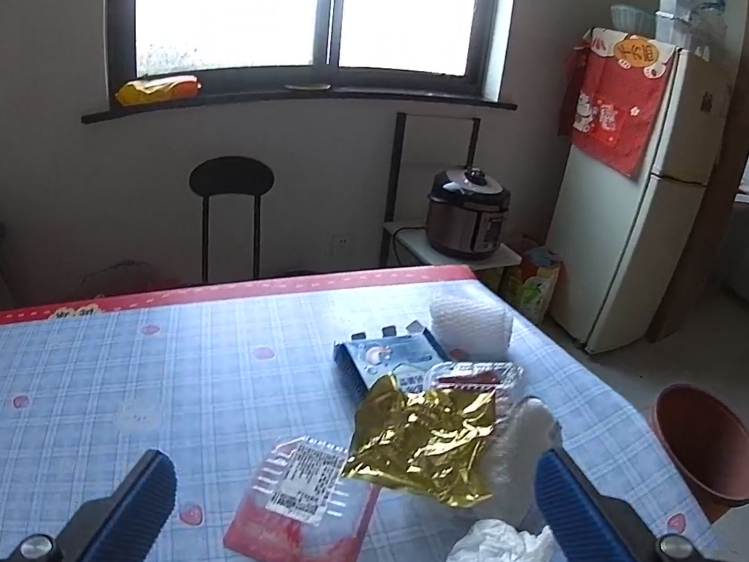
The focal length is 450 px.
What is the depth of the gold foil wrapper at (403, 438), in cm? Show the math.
Physical size ≈ 12.2 cm
Edge pixels: (355, 431), (483, 450)
Apparent size = √((483 − 355)² + (450 − 431)²) = 129 px
Distance from the camera = focal length × physical size / apparent size = 450 × 12.2 / 129 = 42.6 cm
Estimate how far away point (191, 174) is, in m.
1.167
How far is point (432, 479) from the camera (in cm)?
39.1
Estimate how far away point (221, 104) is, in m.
1.193
